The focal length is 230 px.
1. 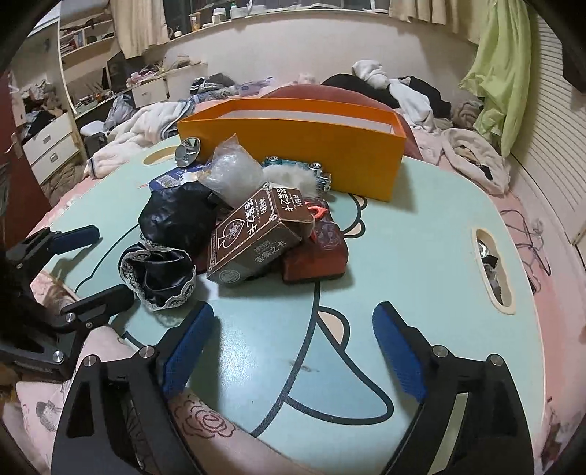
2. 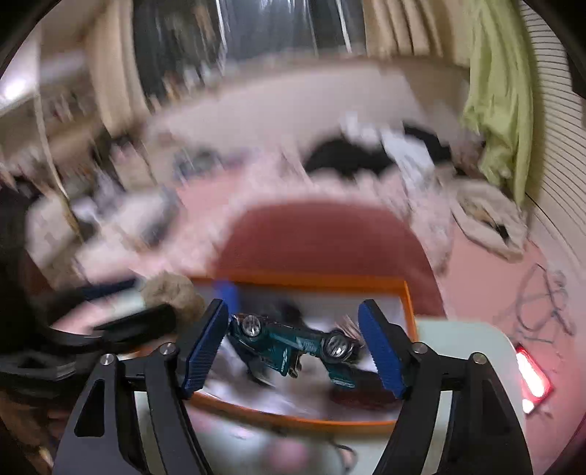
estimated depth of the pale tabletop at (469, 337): 184 mm
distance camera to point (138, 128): 1359 mm
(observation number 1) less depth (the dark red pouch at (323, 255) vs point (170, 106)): The dark red pouch at (323, 255)
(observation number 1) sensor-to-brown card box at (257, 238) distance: 108 mm
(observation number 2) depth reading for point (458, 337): 189 mm
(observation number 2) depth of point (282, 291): 231 mm
